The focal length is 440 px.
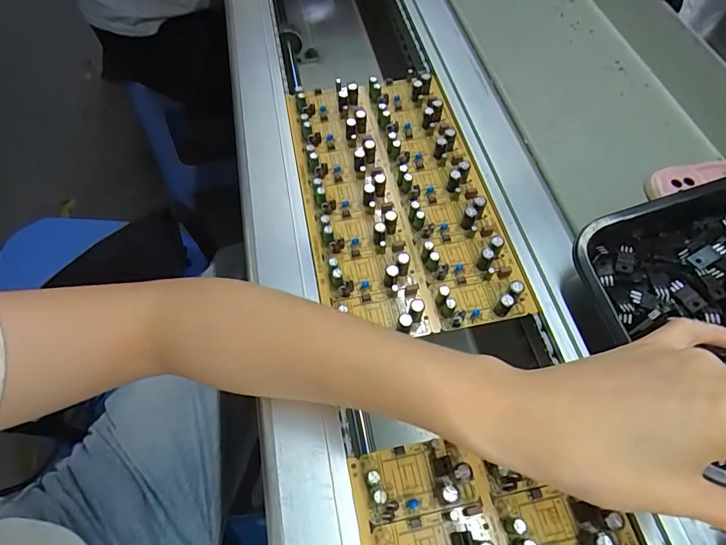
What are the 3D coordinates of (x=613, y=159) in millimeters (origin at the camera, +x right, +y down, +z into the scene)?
(212, -95, 371)

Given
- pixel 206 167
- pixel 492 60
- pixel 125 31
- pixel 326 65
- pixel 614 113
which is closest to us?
pixel 614 113

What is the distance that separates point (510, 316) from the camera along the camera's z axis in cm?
30.9

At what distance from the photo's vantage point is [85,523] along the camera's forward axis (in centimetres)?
38.9

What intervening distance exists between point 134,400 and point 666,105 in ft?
1.948

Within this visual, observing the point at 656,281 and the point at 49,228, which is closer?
the point at 656,281

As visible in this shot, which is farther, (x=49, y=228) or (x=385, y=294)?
(x=49, y=228)

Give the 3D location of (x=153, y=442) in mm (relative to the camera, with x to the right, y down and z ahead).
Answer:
(-218, 177, 455)

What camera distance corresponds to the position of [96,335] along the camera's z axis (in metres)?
0.233

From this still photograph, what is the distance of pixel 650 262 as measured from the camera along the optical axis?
0.281 m

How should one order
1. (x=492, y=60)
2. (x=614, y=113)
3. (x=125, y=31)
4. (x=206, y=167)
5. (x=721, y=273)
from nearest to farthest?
(x=721, y=273) < (x=614, y=113) < (x=492, y=60) < (x=125, y=31) < (x=206, y=167)

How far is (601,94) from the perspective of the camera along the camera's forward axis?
15.83 inches

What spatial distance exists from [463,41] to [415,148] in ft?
0.493

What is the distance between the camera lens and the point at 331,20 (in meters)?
0.702

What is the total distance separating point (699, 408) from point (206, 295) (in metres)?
0.231

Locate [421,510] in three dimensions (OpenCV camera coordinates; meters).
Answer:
(0.033, 0.135, 0.248)

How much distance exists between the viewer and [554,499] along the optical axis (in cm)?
25.1

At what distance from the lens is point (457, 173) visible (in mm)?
347

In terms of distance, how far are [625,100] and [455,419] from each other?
36.6 cm

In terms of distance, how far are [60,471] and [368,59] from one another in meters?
0.647

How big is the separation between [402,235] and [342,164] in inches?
3.39

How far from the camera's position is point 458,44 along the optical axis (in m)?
0.442
